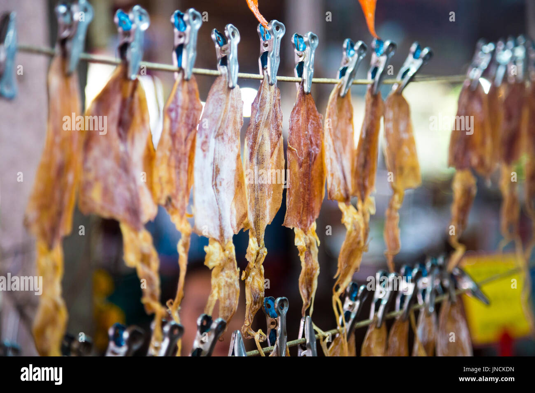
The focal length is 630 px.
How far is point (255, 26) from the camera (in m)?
0.567
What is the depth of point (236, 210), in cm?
56.2
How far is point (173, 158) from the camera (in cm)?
53.9
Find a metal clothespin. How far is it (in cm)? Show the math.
Location: (131, 37)
Edge pixels: (131, 79), (134, 5)
Span in pixels = √((134 - 131)² + (79 - 5)²) = 74 px
Physical span ≈ 6.0 cm
Distance = focal length · physical span / span in pixels = 630 · 6.0 / 74 = 51.1 cm
